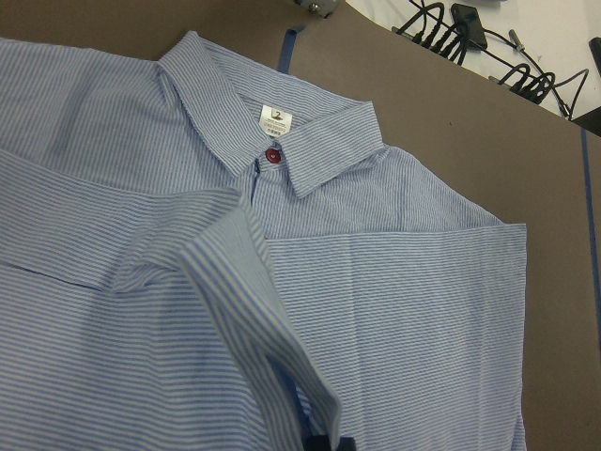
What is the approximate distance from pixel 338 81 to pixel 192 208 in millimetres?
192

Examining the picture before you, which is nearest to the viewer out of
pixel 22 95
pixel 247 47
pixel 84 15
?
pixel 22 95

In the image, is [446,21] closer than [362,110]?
No

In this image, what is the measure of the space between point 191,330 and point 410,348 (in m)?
0.172

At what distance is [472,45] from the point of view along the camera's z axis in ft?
2.160

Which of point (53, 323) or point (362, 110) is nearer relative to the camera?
point (53, 323)

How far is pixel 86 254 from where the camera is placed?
26.6 centimetres

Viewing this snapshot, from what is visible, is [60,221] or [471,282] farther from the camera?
[471,282]

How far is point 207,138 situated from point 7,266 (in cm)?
14.5

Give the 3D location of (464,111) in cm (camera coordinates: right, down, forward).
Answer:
(17.2, -12.3, 46.0)

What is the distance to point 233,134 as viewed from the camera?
0.325 m

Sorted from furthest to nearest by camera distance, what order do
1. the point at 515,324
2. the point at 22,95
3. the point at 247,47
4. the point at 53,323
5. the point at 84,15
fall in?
1. the point at 515,324
2. the point at 247,47
3. the point at 84,15
4. the point at 22,95
5. the point at 53,323

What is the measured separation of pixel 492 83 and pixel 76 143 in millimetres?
432

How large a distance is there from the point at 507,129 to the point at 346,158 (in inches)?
9.20

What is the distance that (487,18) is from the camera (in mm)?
706

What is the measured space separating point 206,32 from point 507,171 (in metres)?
0.332

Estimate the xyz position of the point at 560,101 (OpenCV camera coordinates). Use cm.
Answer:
(43.7, -21.3, 73.4)

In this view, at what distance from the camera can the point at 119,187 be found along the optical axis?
0.285m

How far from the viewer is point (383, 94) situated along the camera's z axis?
0.415 meters

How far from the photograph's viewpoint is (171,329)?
0.273 metres

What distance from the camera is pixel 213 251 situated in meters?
0.186

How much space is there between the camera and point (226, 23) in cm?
35.8

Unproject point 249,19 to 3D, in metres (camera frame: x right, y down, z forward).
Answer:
(-0.044, -0.176, 0.368)
